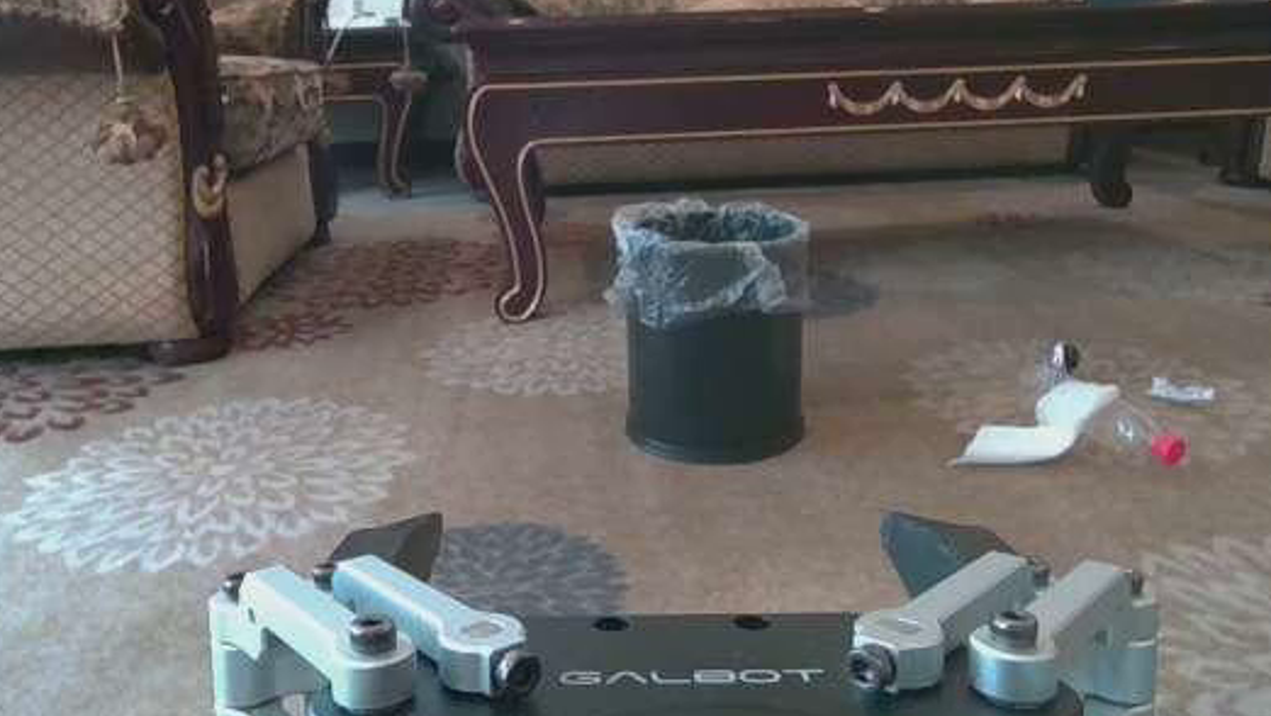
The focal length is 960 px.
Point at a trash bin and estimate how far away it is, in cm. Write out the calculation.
Location: (712, 276)
Edge pixels: (629, 331), (799, 331)
Apparent size = 799 − 629 = 170 px
True size ≈ 19.9 cm
Distance = focal length × true size ÷ apparent size = 960 × 19.9 ÷ 170 = 112.4 cm
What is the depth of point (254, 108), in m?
1.645
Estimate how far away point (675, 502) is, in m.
1.042
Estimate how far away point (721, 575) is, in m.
0.901
